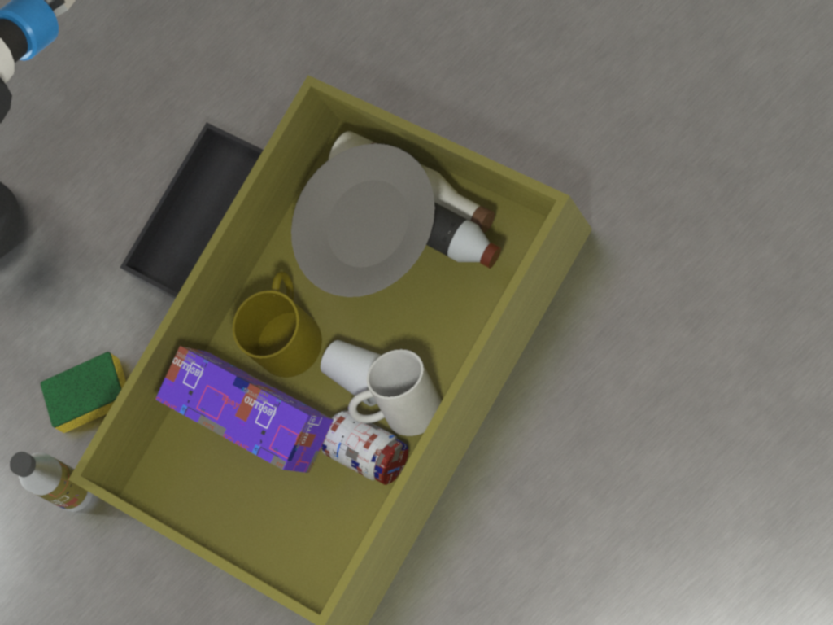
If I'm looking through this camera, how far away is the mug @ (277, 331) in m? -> 2.94 m
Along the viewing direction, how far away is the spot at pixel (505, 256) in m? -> 2.88 m
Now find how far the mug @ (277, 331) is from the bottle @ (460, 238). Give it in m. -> 0.29 m
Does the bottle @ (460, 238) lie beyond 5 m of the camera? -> no
